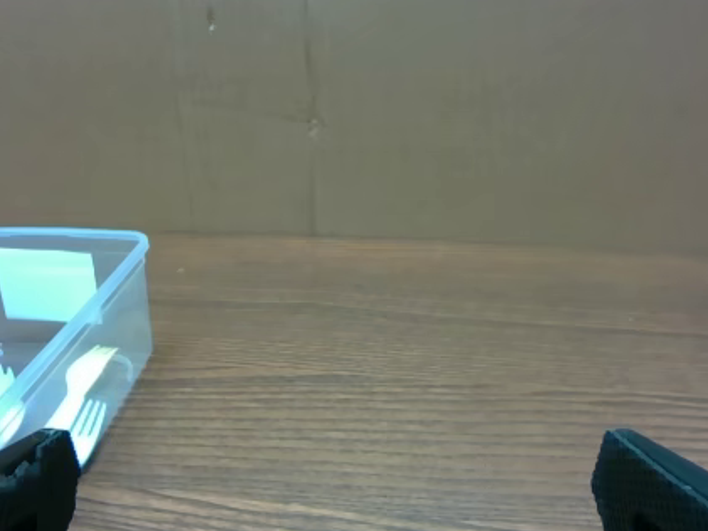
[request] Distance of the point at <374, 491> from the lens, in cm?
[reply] About 31.7 cm
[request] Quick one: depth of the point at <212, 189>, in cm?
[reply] About 62.7 cm
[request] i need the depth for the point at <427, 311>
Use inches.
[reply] About 19.6 in
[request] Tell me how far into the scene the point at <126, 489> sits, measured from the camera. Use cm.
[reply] About 31.4 cm
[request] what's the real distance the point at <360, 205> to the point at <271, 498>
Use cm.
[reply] About 37.4 cm
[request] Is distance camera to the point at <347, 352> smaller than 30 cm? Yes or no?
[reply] No
